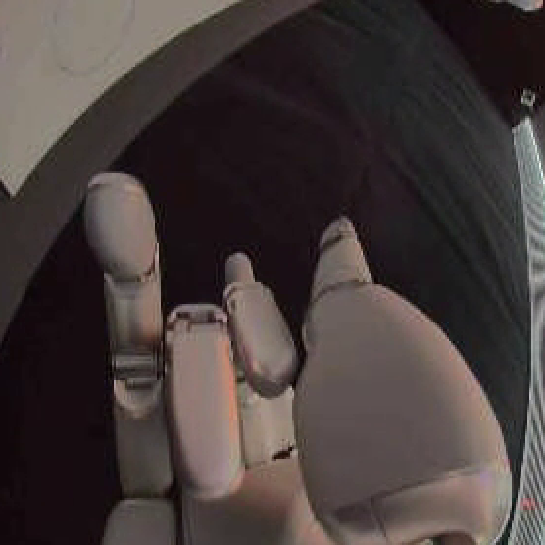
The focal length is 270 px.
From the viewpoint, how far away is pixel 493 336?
861 mm

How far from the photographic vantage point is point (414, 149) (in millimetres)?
1005

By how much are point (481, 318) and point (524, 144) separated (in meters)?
1.788

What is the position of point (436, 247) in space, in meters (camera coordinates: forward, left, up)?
(0.887, -0.625, 0.087)

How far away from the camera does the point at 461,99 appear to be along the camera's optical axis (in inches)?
53.16

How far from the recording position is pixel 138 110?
0.237 meters

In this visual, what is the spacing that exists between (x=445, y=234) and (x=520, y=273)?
70.4 centimetres

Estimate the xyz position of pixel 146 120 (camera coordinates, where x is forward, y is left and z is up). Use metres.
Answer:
(0.259, 0.140, 0.132)

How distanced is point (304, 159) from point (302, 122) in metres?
0.132

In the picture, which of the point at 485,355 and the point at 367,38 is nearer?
the point at 485,355

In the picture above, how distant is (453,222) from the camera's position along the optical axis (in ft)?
3.156

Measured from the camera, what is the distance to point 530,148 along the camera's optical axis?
1429 mm

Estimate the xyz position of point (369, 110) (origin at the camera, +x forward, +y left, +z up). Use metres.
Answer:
(0.986, -0.386, 0.553)

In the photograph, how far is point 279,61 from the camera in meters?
0.922

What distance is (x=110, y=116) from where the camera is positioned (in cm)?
20.4

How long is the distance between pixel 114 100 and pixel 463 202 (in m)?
1.332

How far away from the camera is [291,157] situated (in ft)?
2.670

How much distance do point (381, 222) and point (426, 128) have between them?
62.7cm

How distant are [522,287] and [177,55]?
1.689 m

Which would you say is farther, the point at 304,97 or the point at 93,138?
the point at 304,97

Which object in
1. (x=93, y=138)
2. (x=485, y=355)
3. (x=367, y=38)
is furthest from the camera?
(x=367, y=38)

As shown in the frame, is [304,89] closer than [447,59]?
Yes

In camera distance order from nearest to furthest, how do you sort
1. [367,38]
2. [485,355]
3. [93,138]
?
[93,138]
[485,355]
[367,38]
